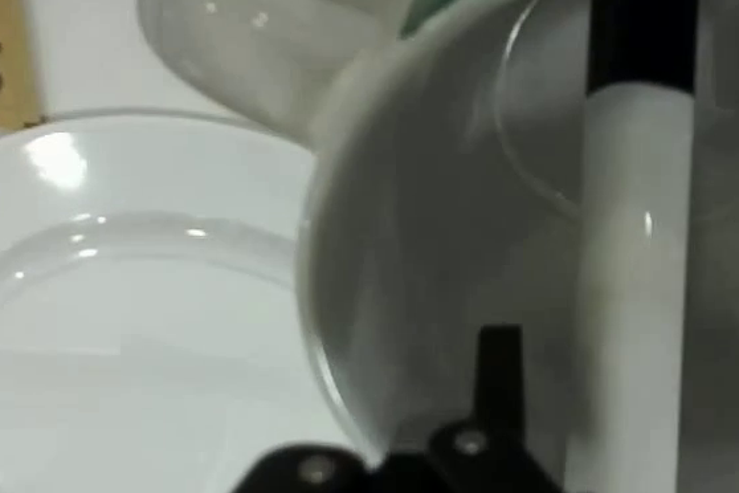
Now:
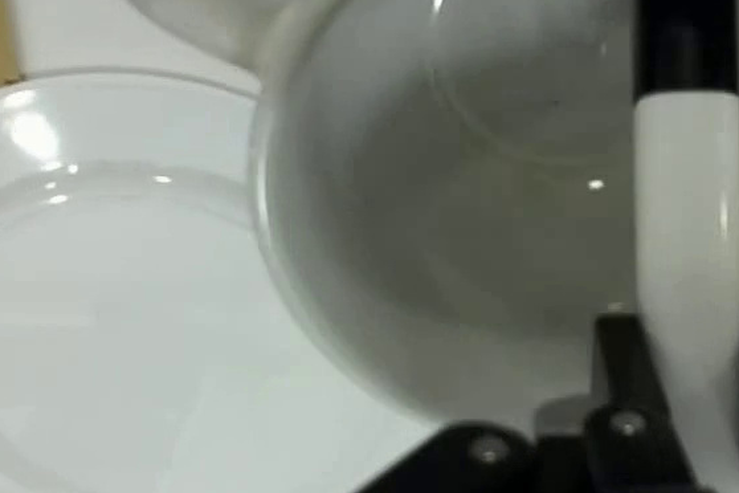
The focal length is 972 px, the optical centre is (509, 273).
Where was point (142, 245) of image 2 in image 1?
[174, 305]
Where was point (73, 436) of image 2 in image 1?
out of view
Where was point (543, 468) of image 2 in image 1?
on the gripper
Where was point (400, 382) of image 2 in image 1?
out of view
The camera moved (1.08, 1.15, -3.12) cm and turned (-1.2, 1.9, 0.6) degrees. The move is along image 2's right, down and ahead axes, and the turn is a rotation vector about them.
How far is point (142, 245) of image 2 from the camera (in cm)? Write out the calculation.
Same point in image 1: (174, 305)
Lens distortion: small
Corrected for the turn = (174, 305) rotated by (1.2, -1.9, -0.6) degrees = (138, 289)
Parallax in y = 289 − 245 = 44 px
Pixels from centre = 289 − 273 = 16 px
Depth = (focal length × move down − pixels from centre × move ahead) ÷ parallax = (972 × 1.15 − 16 × (-3.12)) ÷ 44 = (1117.8 − (-49.92)) ÷ 44 = 1167.72 ÷ 44 = 26.5 cm
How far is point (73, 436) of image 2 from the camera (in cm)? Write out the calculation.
Same point in image 1: out of view, so can't triangulate
Depth ≈ 31.1 cm
